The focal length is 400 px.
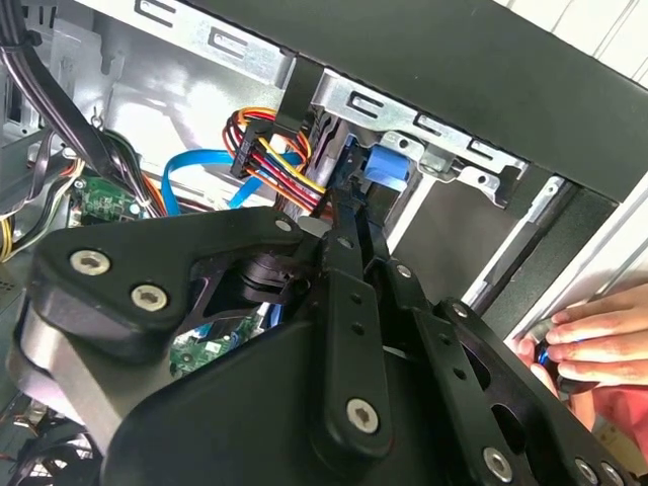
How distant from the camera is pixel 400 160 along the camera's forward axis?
0.155m

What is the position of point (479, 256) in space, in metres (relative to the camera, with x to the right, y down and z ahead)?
(0.072, 0.007, 0.185)

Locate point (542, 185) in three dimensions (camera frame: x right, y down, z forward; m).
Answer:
(0.083, -0.021, 0.150)

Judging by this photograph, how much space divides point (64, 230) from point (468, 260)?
188 millimetres

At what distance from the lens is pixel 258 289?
10.9 cm

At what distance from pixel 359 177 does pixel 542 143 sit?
0.066 meters

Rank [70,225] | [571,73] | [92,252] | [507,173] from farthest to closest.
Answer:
1. [70,225]
2. [507,173]
3. [571,73]
4. [92,252]

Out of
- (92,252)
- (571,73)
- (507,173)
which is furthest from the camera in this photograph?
(507,173)

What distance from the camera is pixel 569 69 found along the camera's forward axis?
0.414 feet

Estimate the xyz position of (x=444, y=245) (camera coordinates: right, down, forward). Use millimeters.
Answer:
(75, 3, 246)

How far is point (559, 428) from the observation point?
3.34 inches

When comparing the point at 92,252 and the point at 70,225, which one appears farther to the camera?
the point at 70,225

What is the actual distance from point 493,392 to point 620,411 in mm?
670

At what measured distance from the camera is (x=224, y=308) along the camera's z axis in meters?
0.103

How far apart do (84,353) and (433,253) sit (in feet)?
0.732

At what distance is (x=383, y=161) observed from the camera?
0.505 ft

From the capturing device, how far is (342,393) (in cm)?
6.5

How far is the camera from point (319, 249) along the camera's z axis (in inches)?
4.62

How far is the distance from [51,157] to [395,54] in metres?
0.230

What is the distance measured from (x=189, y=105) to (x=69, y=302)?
0.260 m

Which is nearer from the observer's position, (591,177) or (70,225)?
(591,177)

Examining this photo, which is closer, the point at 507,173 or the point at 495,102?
the point at 495,102

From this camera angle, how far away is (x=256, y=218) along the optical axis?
0.355 feet
